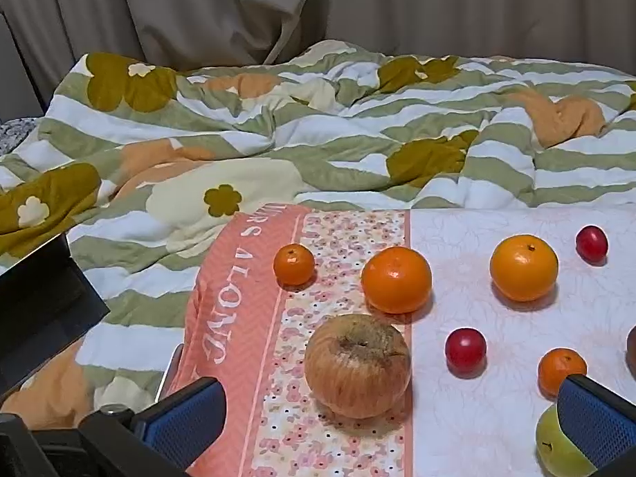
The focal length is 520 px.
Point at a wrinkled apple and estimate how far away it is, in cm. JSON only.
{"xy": [357, 365], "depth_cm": 31.8}
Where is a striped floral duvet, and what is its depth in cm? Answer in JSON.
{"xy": [324, 142], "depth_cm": 103.6}
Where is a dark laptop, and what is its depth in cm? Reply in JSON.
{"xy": [20, 315], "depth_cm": 69.7}
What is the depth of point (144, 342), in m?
0.66
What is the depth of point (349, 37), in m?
1.50
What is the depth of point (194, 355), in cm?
36.9
